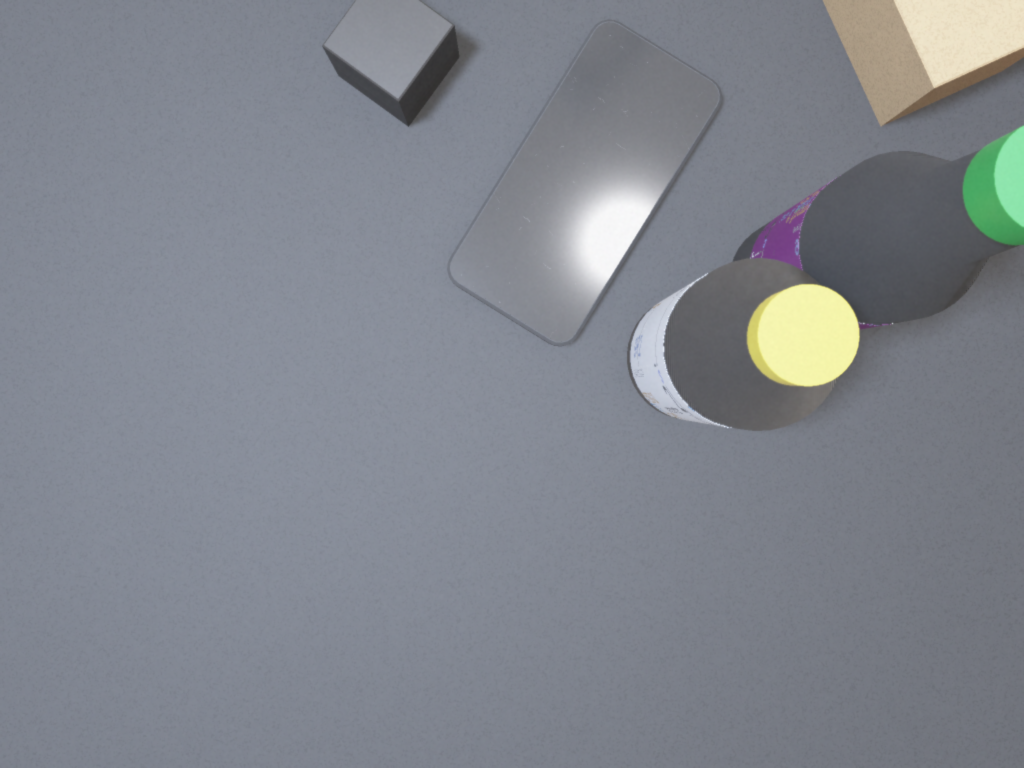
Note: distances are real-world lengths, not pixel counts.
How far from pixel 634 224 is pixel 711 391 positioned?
0.16 metres

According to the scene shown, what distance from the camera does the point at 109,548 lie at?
1.551ft

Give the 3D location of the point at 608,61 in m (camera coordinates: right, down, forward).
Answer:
(0.047, -0.158, 0.466)

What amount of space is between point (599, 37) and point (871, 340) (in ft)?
0.66

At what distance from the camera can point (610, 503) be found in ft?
1.55

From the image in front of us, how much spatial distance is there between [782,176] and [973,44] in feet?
0.33

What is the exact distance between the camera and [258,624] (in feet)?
1.55

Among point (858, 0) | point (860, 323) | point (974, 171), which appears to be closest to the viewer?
point (974, 171)

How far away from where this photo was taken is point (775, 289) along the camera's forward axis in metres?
0.31

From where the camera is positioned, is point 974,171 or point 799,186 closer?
point 974,171

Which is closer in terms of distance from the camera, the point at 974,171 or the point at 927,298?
the point at 974,171

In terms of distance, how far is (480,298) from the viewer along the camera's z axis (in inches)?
18.36

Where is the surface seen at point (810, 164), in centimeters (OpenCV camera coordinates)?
(14.9, -10.9, 47.4)

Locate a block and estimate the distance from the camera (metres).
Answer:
[393,53], 0.431 metres

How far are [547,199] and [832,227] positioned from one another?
0.17 metres

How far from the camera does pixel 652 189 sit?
0.47 metres

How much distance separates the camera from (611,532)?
1.551ft

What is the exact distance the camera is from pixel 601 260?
1.527 ft
